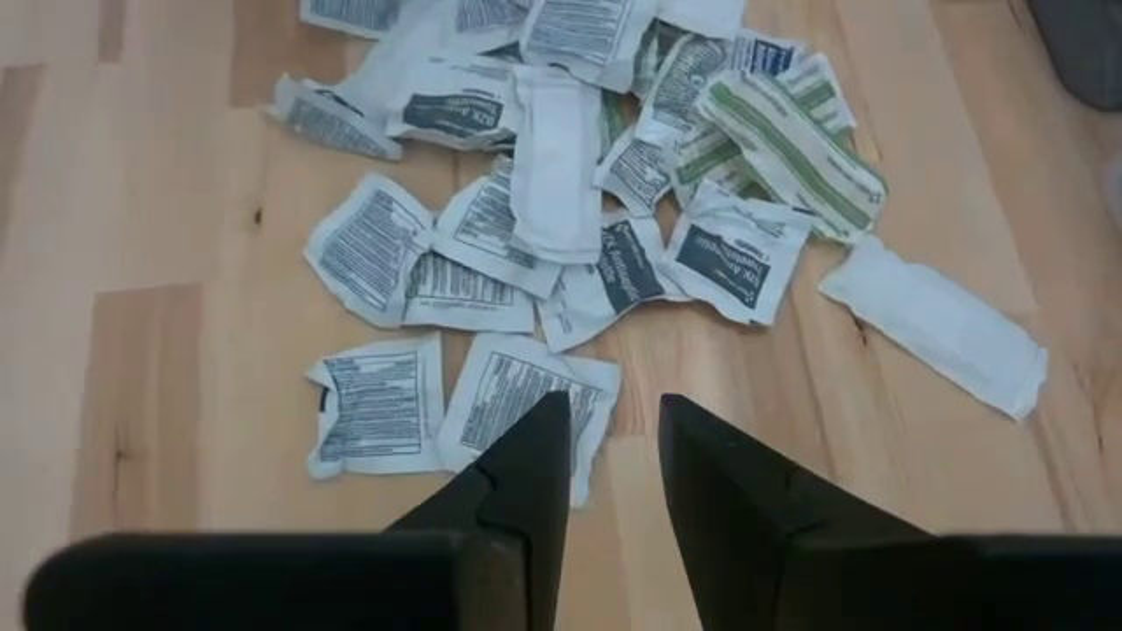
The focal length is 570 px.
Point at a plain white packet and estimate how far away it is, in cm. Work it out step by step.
Pixel: (898, 295)
Opposite edges: (848, 259), (1038, 390)
Size in pixels = √((1038 − 848)² + (390 − 259)²) = 231 px
Actual size ≈ 8.3 cm
Depth = focal length × actual size / size in pixels = 570 × 8.3 / 231 = 20.5 cm
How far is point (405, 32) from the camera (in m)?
0.229
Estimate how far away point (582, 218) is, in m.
0.208
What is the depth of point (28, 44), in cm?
22.7
